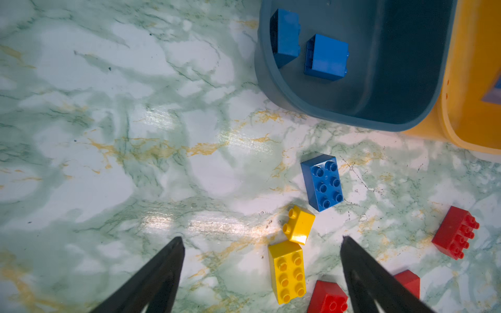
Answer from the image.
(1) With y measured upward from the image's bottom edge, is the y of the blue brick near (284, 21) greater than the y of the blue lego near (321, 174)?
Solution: yes
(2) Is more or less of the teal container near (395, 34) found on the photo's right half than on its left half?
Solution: more
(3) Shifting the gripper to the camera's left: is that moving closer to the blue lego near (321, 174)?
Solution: no
